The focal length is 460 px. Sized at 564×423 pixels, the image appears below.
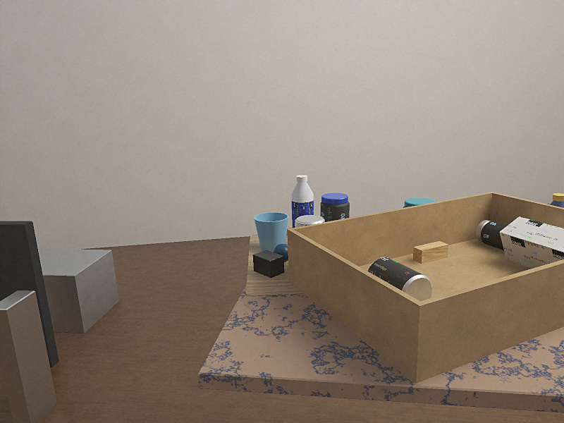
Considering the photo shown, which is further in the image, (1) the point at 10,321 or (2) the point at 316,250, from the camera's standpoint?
(1) the point at 10,321

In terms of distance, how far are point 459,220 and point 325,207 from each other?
34.1 cm

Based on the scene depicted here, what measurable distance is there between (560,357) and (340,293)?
34.6cm

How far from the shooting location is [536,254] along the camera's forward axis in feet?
3.202

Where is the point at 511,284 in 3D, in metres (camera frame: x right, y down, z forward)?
(0.345, 0.110, 0.695)

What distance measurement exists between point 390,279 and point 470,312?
0.192m

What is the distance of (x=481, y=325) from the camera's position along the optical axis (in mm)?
686

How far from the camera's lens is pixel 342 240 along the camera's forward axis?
102.6 centimetres

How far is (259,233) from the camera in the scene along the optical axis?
3.873 feet

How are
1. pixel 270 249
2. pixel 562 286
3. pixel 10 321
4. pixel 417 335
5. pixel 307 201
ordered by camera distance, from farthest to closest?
1. pixel 10 321
2. pixel 307 201
3. pixel 270 249
4. pixel 562 286
5. pixel 417 335

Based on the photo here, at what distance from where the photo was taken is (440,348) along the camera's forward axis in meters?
0.658

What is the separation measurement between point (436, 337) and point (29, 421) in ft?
6.031

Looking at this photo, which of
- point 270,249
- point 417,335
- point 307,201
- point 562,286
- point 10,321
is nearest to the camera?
point 417,335

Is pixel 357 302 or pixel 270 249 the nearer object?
pixel 357 302

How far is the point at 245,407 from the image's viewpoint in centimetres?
194.5

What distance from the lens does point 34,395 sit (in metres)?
1.866

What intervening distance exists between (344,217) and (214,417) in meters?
1.179

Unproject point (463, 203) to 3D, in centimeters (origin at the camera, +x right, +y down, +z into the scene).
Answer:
(45.7, -2.0, 116.4)

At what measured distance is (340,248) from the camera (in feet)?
3.374

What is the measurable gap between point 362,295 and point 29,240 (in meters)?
1.873

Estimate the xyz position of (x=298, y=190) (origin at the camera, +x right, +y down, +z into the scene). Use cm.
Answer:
(4.5, -5.7, 126.2)

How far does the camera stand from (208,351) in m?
2.365

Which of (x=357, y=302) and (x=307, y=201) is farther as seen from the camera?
(x=307, y=201)
